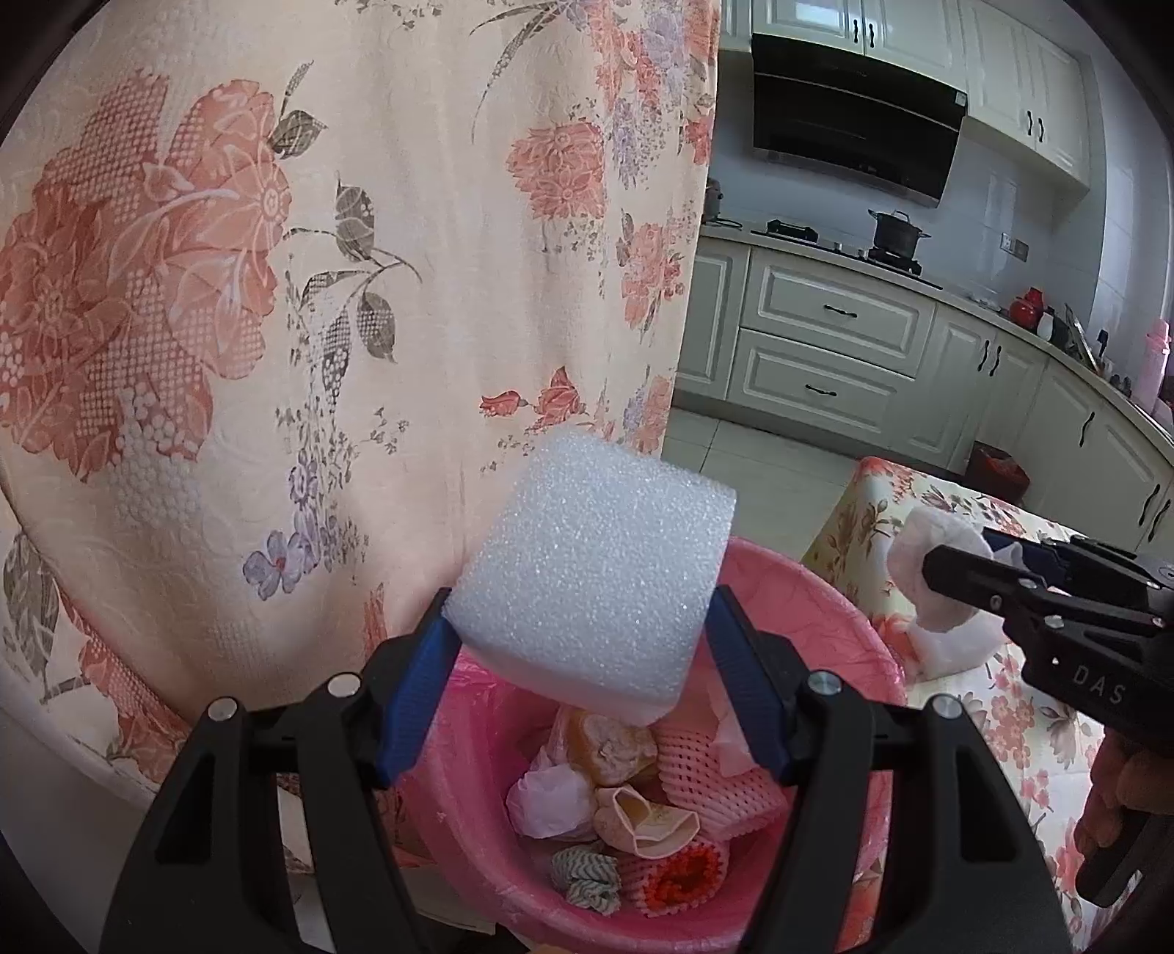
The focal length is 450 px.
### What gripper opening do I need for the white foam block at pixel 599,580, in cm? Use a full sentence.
The real width of the white foam block at pixel 599,580 is roughly 6.0 centimeters.

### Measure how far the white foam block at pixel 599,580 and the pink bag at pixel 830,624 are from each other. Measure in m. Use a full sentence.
The direct distance between the white foam block at pixel 599,580 and the pink bag at pixel 830,624 works out to 0.194 meters.

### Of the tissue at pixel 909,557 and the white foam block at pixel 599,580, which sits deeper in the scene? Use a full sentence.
Of the tissue at pixel 909,557 and the white foam block at pixel 599,580, the one sitting further away is the tissue.

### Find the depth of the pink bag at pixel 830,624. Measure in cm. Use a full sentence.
The camera sees the pink bag at pixel 830,624 at a depth of 23.0 centimeters.

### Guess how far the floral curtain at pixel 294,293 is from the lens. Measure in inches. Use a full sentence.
The floral curtain at pixel 294,293 has a depth from the camera of 4.2 inches.

